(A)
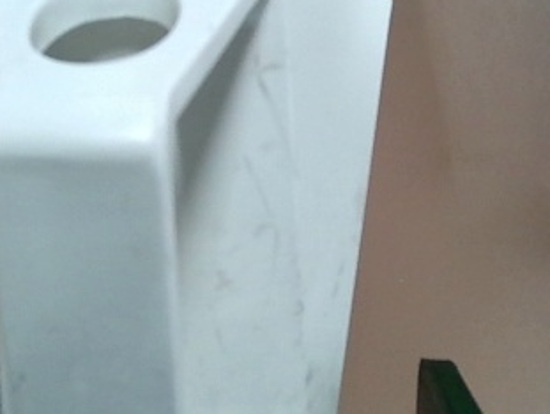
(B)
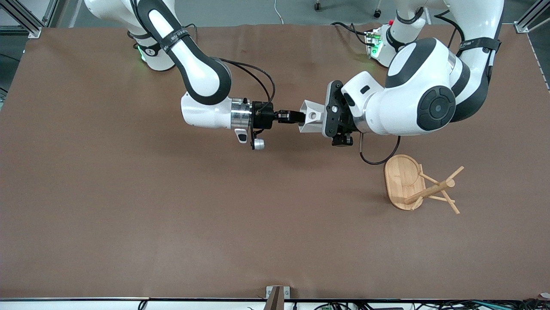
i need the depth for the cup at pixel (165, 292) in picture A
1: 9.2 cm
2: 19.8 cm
1
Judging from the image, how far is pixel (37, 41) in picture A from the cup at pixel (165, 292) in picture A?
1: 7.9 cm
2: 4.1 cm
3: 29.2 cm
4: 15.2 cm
2
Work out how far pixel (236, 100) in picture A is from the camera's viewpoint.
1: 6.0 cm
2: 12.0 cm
2
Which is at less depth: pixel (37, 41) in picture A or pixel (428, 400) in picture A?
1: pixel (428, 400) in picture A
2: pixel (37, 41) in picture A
2
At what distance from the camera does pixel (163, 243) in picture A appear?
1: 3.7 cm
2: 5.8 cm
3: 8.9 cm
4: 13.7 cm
3
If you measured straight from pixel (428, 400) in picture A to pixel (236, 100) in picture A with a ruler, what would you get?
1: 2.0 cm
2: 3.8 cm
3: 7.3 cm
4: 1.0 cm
3
